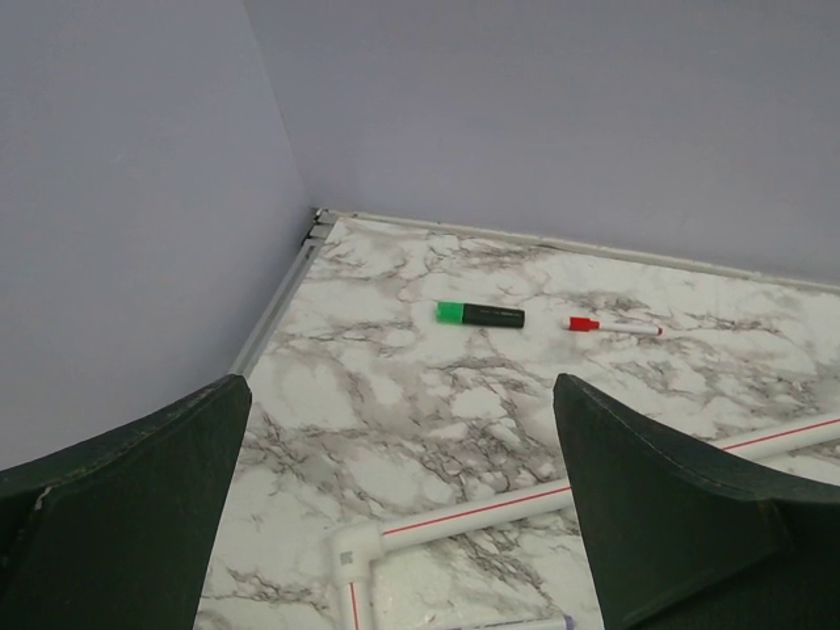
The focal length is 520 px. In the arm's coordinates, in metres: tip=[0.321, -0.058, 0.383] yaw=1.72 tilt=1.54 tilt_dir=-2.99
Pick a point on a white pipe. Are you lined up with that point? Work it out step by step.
White pipe: at (525, 505)
Where the gripper would land if it went straight down: (441, 608)
Gap right in the picture ≈ 0.077 m
Gap up in the picture ≈ 0.077 m
Picture right, in the arm's axes = (cos(yaw), sin(yaw)) = (cos(1.72), sin(1.72)) = (-0.149, 0.989)
Picture up, in the arm's axes = (-sin(yaw), cos(yaw)) = (-0.989, -0.149)
Move = gap right * picture right + gap up * picture up = 0.077 * (-0.149, 0.989) + 0.077 * (-0.989, -0.149) = (-0.088, 0.065) m
Target = tip + move = (0.321, -0.058) + (-0.088, 0.065) = (0.233, 0.007) m
Length of the move = sqrt((-0.088)^2 + 0.065^2) = 0.109 m
Lined up (within 0.02 m)? 0.109 >= 0.02, so no
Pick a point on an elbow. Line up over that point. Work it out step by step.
Elbow: at (355, 558)
Where the gripper would land if it went straight down: (441, 608)
Gap right in the picture ≈ -0.072 m
Gap up in the picture ≈ 0.033 m
Picture right, in the arm's axes = (cos(yaw), sin(yaw)) = (cos(1.72), sin(1.72)) = (-0.149, 0.989)
Picture up, in the arm's axes = (-sin(yaw), cos(yaw)) = (-0.989, -0.149)
Move = gap right * picture right + gap up * picture up = -0.072 * (-0.149, 0.989) + 0.033 * (-0.989, -0.149) = (-0.022, -0.076) m
Target = tip + move = (0.321, -0.058) + (-0.022, -0.076) = (0.299, -0.134) m
Length of the move = sqrt((-0.022)^2 + (-0.076)^2) = 0.079 m
Lined up before the move (within 0.02 m)? 0.079 >= 0.02, so no
